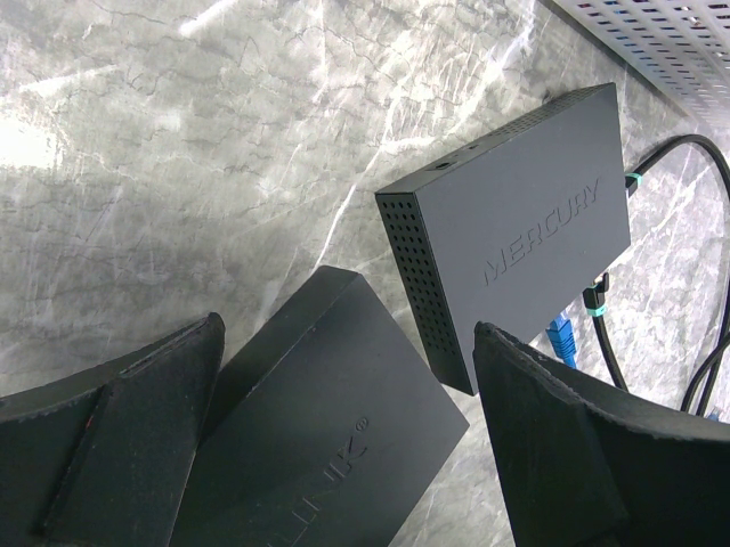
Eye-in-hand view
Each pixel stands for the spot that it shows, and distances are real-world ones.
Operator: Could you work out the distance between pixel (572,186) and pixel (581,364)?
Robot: 5.6 inches
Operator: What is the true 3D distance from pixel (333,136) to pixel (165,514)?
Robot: 5.3 inches
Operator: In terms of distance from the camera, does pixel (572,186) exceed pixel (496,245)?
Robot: yes
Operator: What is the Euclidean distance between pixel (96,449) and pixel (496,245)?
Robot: 6.5 inches
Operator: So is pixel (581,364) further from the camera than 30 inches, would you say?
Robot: no
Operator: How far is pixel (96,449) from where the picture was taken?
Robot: 3.2 inches
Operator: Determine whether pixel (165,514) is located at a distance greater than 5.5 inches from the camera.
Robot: no
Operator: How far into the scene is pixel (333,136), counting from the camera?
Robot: 6.7 inches
